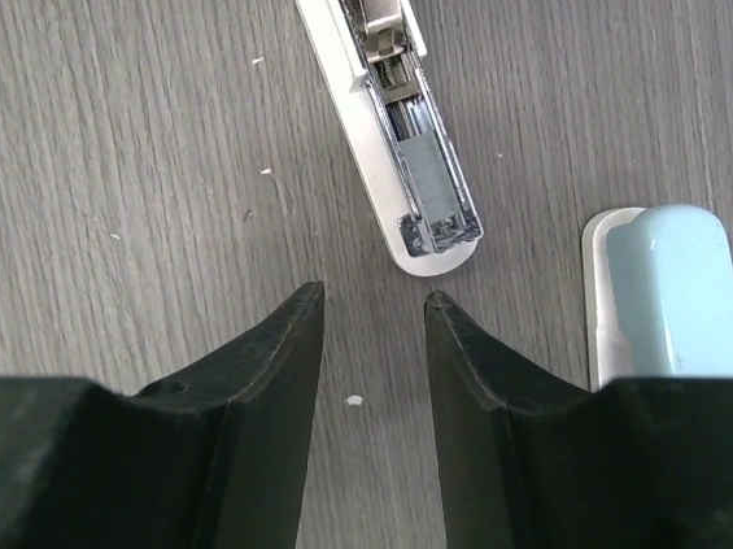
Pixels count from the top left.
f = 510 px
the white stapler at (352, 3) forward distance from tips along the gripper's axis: 5 cm
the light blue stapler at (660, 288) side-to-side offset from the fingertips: 8 cm to the right
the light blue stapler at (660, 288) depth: 14 cm
